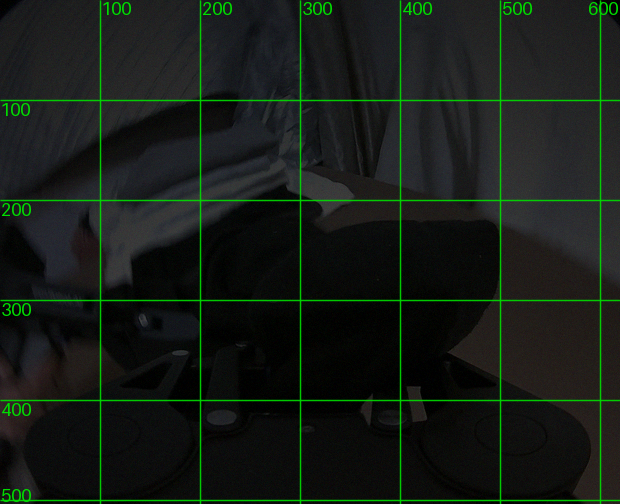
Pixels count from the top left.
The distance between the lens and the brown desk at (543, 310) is 28 cm.
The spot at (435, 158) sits 71 cm from the camera.
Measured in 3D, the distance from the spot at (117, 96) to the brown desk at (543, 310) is 115 cm.
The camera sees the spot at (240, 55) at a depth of 85 cm.
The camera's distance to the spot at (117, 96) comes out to 65 cm.
